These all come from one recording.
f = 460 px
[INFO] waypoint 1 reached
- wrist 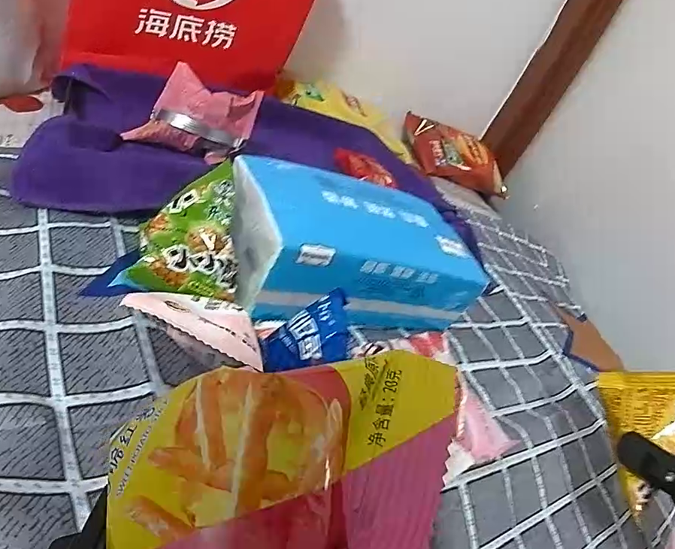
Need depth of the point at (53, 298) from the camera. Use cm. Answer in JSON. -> {"estimate_cm": 18.7}
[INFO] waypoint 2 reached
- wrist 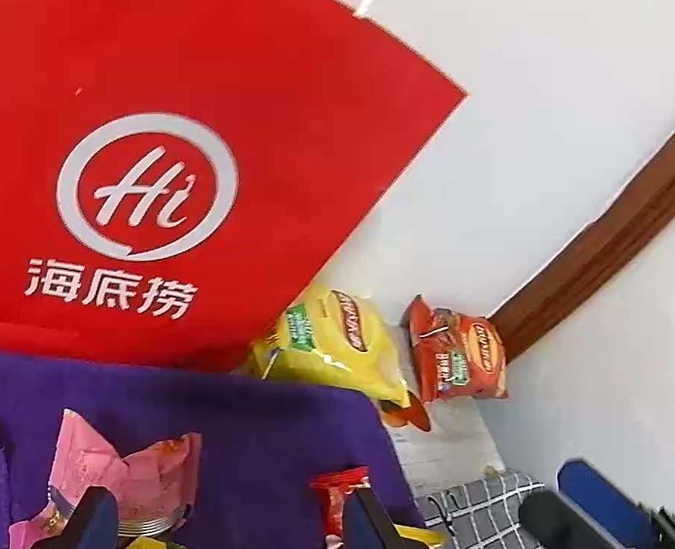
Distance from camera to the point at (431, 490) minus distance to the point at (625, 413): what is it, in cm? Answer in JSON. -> {"estimate_cm": -12.9}
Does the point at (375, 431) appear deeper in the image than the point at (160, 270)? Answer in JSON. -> {"estimate": true}
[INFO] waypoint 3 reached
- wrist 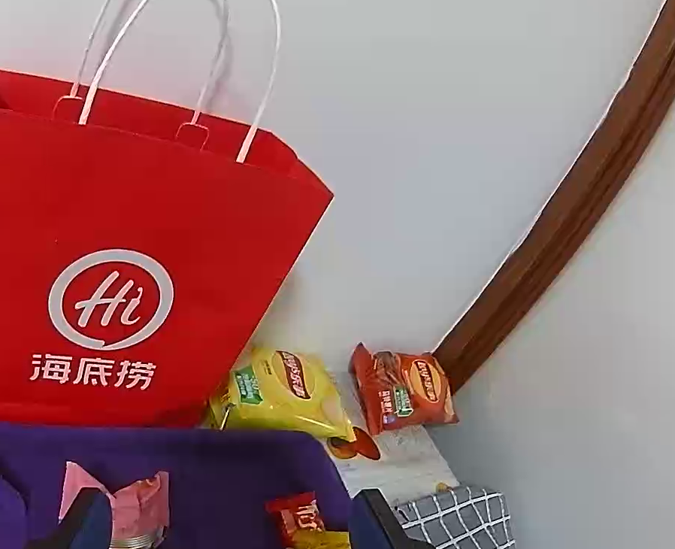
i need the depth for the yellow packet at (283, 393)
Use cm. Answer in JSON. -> {"estimate_cm": 47.1}
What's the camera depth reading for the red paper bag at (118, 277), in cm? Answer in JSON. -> {"estimate_cm": 26.5}
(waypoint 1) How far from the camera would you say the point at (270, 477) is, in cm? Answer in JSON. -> {"estimate_cm": 7.4}
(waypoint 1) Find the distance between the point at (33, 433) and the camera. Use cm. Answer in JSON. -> {"estimate_cm": 13.3}
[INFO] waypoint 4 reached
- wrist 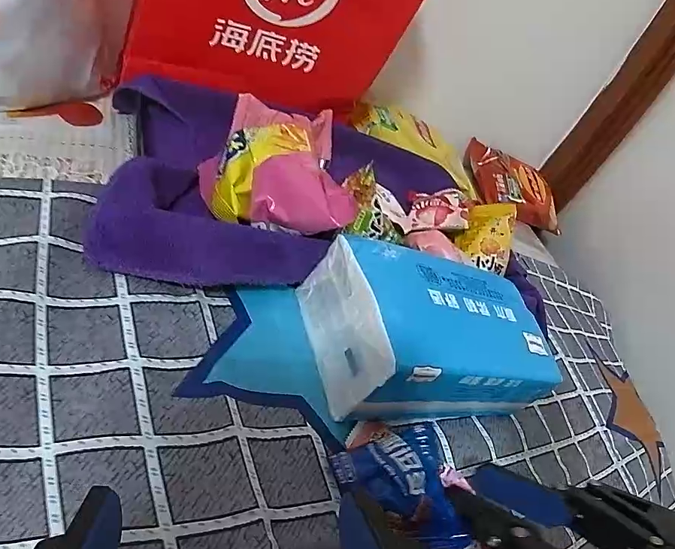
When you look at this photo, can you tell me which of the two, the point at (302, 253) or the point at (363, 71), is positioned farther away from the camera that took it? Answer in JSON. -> {"estimate": "point at (363, 71)"}
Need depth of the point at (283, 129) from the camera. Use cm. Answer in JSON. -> {"estimate_cm": 27.4}
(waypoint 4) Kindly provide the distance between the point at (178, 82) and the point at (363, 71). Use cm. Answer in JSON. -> {"estimate_cm": 17.0}
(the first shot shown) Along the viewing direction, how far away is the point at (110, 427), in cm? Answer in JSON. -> {"estimate_cm": 15.3}
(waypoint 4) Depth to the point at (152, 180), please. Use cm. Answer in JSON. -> {"estimate_cm": 23.5}
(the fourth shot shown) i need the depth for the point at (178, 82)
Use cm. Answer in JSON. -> {"estimate_cm": 35.8}
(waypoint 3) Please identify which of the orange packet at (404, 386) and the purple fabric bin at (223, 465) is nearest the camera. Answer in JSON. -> {"estimate": "purple fabric bin"}
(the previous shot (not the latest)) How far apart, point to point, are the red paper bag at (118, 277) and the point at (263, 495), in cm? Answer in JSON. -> {"estimate_cm": 24.4}
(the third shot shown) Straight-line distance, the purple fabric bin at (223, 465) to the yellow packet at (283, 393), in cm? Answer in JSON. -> {"estimate_cm": 11.0}
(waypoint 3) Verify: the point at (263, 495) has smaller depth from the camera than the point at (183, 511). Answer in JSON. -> {"estimate": false}
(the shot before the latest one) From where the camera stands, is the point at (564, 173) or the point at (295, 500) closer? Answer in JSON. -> {"estimate": "point at (295, 500)"}
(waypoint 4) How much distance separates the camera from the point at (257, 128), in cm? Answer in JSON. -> {"estimate_cm": 26.7}
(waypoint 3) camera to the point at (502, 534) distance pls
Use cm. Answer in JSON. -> {"estimate_cm": 54.5}
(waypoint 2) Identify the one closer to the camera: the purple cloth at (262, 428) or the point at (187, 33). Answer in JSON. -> {"estimate": "point at (187, 33)"}
